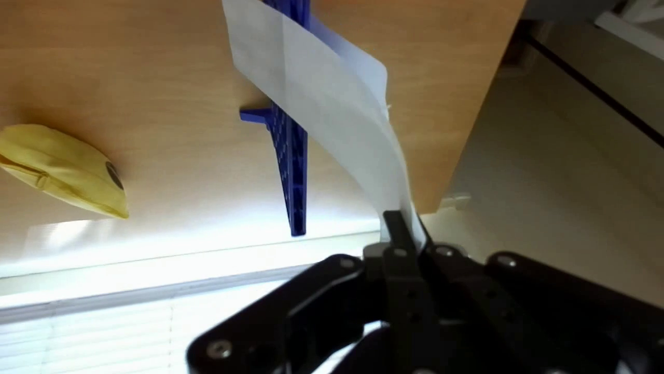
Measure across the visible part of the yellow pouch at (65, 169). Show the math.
True size ≈ 8.4 cm
Edge pixels: (54, 196), (79, 140)
Apparent size = √((79 − 54)² + (196 − 140)²) = 61 px
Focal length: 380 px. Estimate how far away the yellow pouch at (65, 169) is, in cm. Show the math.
Distance = focal length × true size / apparent size = 380 × 8.4 / 61 = 52.3 cm
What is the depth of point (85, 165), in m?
0.531
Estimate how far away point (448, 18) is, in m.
0.525
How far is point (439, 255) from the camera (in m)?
0.126
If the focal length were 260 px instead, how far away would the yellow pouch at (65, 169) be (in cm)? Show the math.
Distance = focal length × true size / apparent size = 260 × 8.4 / 61 = 35.8 cm
